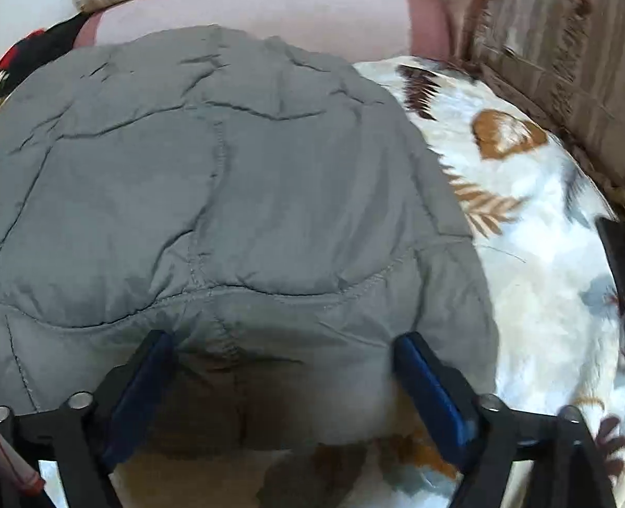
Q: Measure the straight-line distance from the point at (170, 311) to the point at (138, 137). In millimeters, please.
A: I get 90 mm.
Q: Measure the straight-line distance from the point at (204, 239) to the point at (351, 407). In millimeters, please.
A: I get 78 mm.
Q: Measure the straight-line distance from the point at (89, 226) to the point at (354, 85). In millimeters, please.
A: I get 189 mm.
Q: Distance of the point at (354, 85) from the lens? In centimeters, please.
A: Depth: 20.4 cm.
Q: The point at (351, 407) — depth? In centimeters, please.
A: It's 9.9 cm away.
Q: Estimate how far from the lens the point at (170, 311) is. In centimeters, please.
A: Around 9.8 cm.
